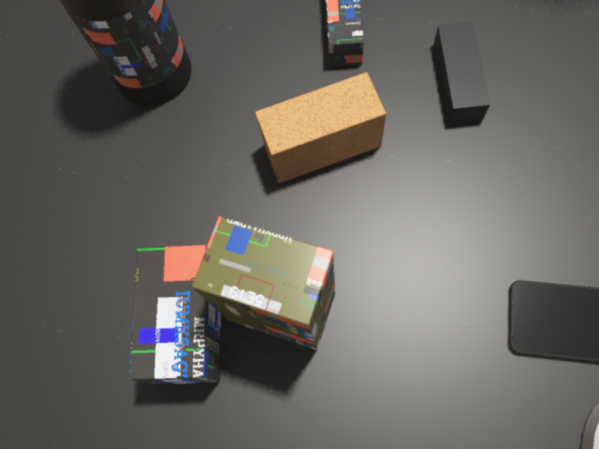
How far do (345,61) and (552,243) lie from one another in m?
0.293

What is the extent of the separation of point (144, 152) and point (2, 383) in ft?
0.904

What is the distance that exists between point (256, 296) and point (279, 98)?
304 mm

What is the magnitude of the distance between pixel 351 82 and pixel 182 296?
0.855 feet

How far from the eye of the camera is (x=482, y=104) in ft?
2.058

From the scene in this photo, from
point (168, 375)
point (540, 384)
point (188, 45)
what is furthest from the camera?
point (188, 45)

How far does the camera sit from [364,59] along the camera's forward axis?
69.4cm

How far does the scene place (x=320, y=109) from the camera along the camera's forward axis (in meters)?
0.594

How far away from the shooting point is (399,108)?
67.2 centimetres

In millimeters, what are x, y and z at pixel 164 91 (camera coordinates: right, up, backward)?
(-148, 146, -672)

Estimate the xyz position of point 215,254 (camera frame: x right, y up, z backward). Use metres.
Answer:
(-0.063, -0.023, -0.462)

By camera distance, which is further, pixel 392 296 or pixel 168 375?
pixel 392 296

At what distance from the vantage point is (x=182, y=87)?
692mm

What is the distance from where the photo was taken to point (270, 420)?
58.2cm

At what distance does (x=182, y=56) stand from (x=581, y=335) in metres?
0.493

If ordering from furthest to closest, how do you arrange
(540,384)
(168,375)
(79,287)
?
(79,287)
(540,384)
(168,375)

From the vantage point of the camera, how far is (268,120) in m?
0.595

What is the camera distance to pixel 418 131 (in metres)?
0.663

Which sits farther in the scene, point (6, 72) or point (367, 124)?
point (6, 72)

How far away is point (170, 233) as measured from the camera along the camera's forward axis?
0.645 meters

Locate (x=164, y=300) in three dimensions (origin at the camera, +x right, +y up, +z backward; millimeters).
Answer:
(-121, -68, -548)

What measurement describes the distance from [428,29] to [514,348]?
36.4 cm

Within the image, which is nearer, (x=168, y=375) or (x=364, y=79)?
(x=168, y=375)
